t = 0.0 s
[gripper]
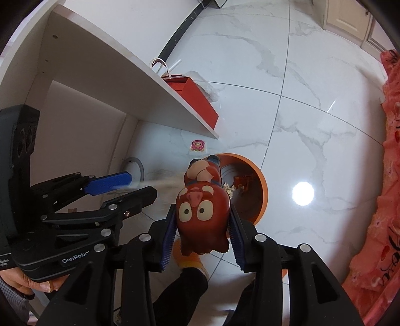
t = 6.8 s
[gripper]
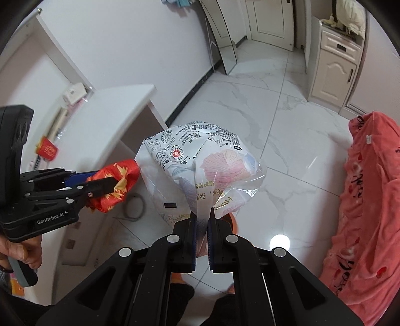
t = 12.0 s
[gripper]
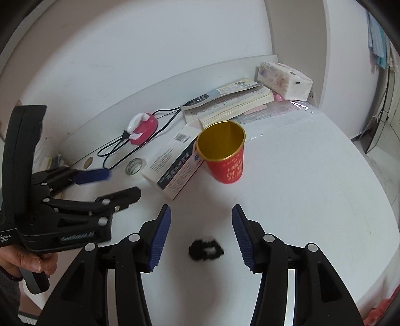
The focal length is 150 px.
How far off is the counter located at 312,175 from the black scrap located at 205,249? 8.3 in
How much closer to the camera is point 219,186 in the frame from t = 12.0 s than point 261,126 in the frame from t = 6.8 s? 31.0 in
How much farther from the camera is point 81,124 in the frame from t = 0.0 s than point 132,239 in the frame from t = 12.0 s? 19.6 in
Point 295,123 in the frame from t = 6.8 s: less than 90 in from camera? yes
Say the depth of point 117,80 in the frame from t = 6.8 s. 28.2 in
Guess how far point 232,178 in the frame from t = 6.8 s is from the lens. 4.7 in
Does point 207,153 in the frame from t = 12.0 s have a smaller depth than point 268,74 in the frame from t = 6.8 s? yes
